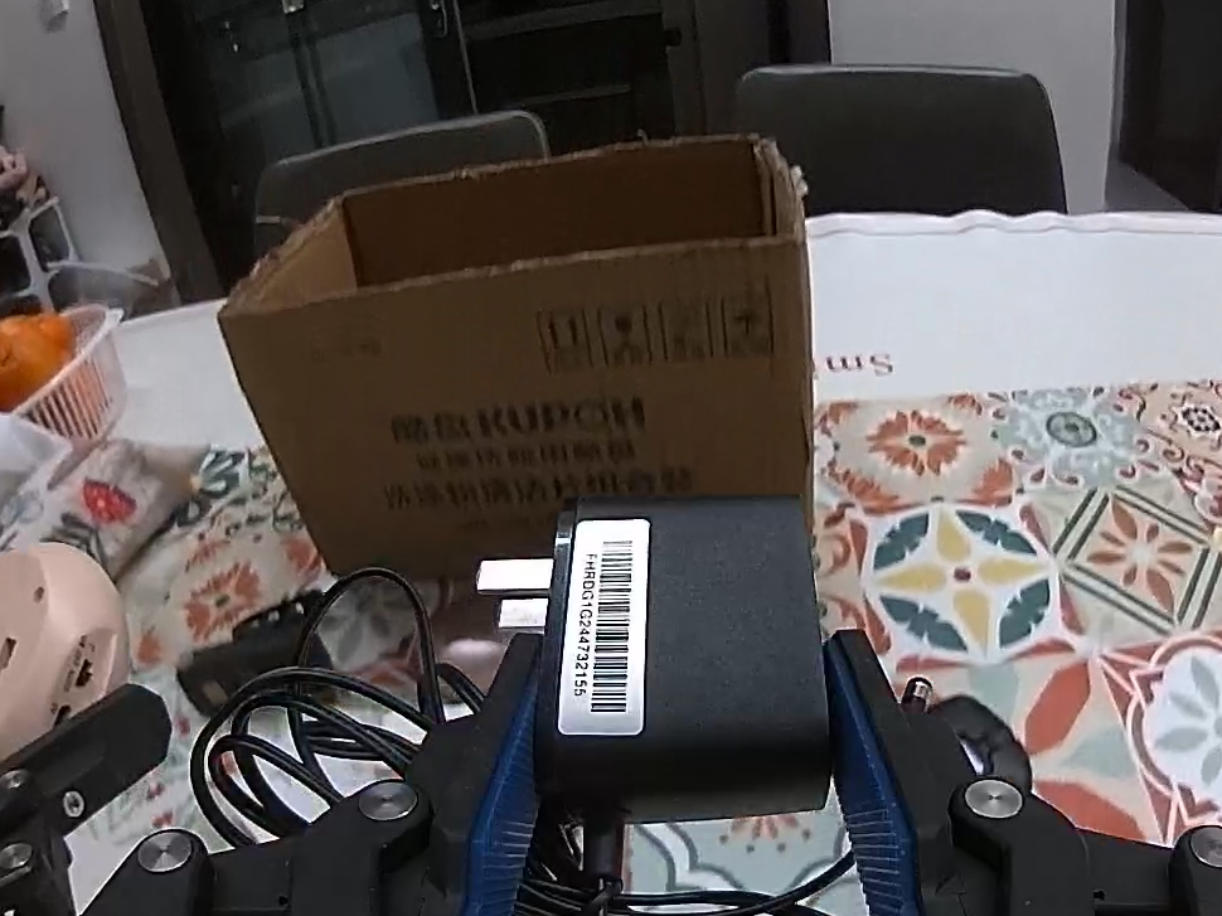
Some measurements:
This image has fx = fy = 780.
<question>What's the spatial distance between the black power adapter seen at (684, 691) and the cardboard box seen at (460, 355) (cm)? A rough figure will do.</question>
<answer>20 centimeters.</answer>
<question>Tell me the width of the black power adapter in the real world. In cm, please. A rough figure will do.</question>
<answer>4 centimeters.</answer>
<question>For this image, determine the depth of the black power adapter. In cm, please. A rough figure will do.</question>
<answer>10 centimeters.</answer>
